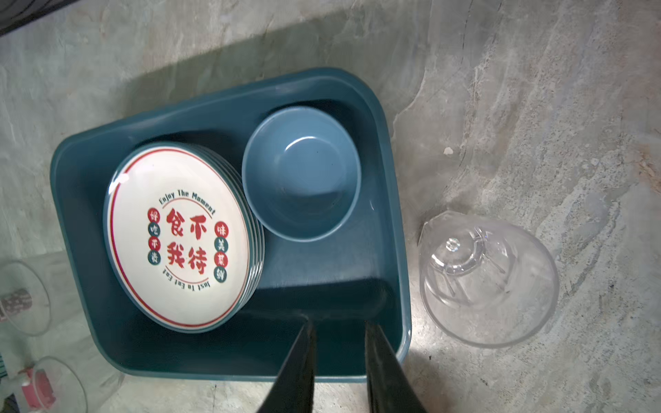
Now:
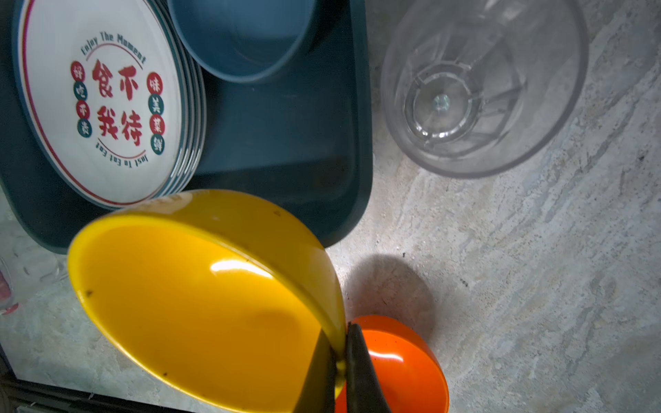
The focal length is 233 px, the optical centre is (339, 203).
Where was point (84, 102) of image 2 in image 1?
[156, 238]
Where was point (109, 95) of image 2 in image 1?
[180, 234]
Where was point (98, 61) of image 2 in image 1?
[173, 209]
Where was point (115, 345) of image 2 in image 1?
out of view
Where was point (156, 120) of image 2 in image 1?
[220, 256]
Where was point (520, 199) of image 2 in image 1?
[523, 314]
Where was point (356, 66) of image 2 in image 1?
[398, 256]
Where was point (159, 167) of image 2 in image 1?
[221, 294]
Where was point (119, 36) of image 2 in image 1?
[194, 194]
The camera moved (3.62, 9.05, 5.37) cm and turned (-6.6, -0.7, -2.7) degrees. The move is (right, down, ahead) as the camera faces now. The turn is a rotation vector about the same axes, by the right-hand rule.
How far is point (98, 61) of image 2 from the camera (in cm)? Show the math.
Match in image 1: (173, 209)
Lens distortion: small, but non-square pixels can throw off triangulation
Depth ≈ 21.6 cm
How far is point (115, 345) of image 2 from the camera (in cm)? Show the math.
Match in image 1: out of view, so can't triangulate
Depth ≈ 11.1 cm
